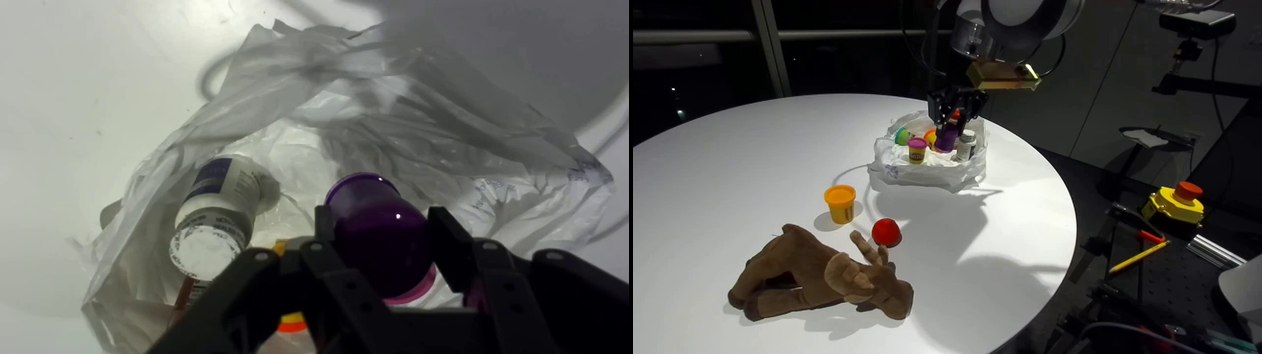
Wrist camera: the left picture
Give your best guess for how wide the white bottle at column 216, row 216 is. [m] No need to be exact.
0.05 metres.
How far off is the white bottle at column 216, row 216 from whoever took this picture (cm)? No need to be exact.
20 centimetres.
